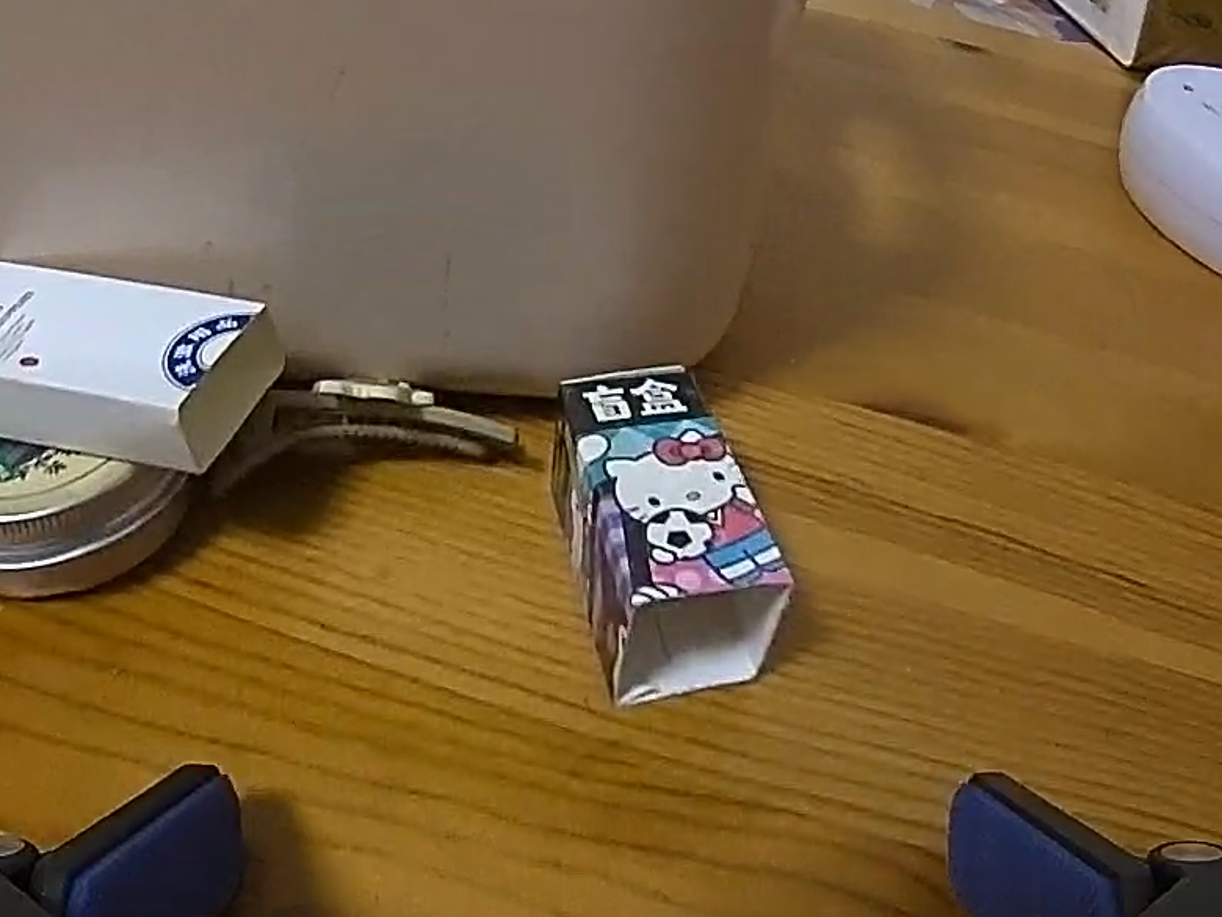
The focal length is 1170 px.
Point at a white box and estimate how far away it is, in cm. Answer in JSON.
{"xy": [50, 356], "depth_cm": 17.1}
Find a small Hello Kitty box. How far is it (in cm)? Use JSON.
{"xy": [685, 583], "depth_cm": 16.4}
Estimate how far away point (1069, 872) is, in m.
0.104
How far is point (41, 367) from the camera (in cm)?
16.9
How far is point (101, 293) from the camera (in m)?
0.183
